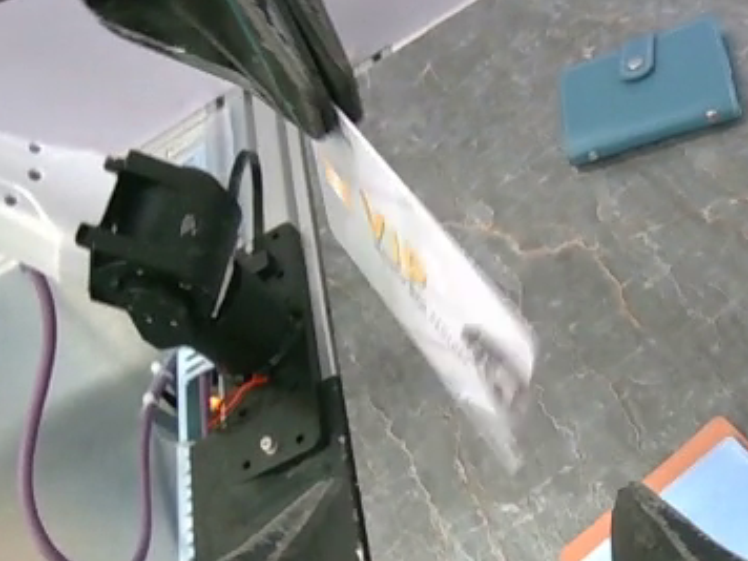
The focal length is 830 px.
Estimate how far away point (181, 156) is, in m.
0.72
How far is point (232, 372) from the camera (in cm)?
53.0
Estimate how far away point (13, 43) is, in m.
0.66
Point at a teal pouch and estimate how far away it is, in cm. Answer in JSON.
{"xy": [665, 85], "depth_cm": 49.0}
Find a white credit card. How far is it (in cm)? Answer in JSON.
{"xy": [467, 330], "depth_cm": 17.3}
